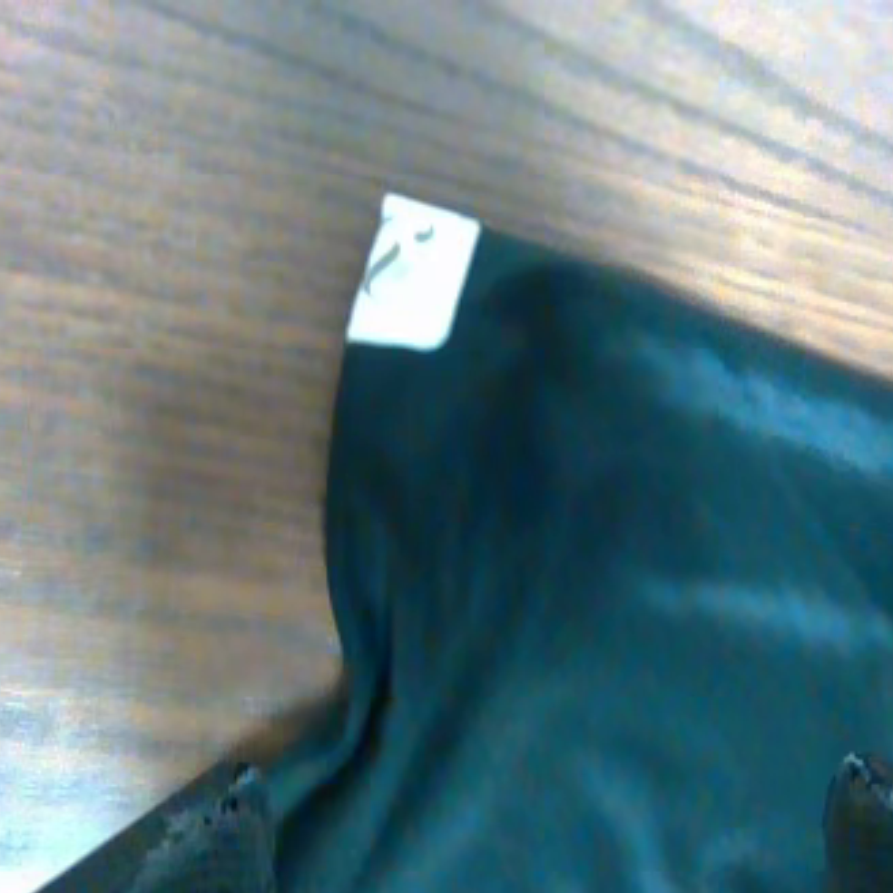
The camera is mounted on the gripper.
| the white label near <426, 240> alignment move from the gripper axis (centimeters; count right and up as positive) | (-2.5, 3.9) |
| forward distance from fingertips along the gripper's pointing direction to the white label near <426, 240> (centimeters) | 11.2 |
